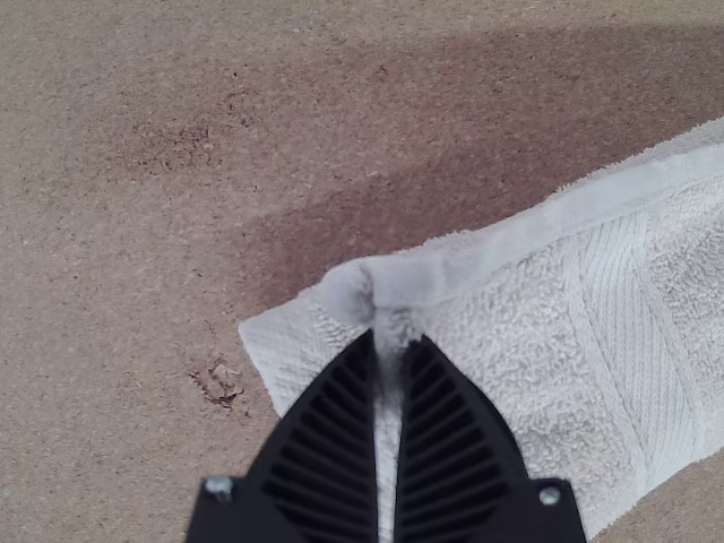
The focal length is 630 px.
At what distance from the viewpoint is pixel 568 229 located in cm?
14.7

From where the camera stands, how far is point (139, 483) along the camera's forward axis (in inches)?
6.48

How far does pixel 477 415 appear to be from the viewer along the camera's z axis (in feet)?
0.323

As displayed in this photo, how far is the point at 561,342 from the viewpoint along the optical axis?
146mm

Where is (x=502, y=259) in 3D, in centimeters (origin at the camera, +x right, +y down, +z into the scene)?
(2.6, -0.5, 14.5)

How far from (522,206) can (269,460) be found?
11.7 cm

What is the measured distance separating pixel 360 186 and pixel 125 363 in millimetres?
87

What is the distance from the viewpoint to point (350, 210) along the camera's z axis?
176mm

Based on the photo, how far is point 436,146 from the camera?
17.9 cm

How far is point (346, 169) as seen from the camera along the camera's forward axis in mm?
177

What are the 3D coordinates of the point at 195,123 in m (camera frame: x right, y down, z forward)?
(-0.059, -0.048, 0.176)

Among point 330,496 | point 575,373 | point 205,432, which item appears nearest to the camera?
point 330,496

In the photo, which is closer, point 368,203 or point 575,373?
point 575,373

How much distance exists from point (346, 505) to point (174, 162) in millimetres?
123

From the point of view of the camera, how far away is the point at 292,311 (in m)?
0.159

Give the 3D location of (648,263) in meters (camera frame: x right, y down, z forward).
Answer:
(0.067, -0.005, 0.149)

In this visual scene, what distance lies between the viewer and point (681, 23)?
0.190 m

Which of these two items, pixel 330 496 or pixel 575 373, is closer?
pixel 330 496

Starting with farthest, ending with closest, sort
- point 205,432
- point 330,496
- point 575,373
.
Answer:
point 205,432 > point 575,373 > point 330,496

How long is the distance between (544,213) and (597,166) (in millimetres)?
49

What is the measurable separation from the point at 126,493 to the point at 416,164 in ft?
0.435

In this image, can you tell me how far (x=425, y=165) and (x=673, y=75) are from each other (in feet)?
0.322

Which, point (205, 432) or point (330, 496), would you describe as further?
point (205, 432)
